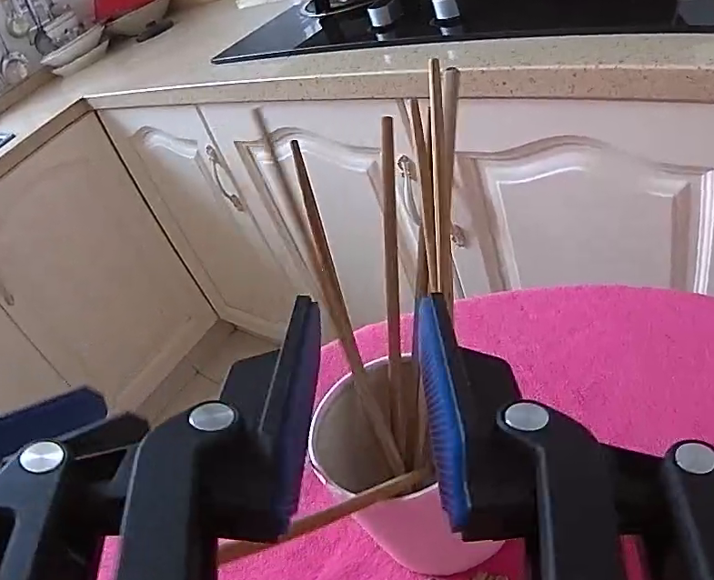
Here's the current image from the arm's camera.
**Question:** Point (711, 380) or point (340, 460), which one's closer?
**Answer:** point (340, 460)

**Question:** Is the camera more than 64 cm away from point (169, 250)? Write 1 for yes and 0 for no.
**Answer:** 1

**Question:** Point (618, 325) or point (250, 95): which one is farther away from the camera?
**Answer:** point (250, 95)

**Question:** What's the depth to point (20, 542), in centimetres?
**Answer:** 5.8 cm

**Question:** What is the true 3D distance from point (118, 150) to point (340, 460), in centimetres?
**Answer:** 110.4 cm

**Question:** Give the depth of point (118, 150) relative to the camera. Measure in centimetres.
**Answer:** 115.0 cm

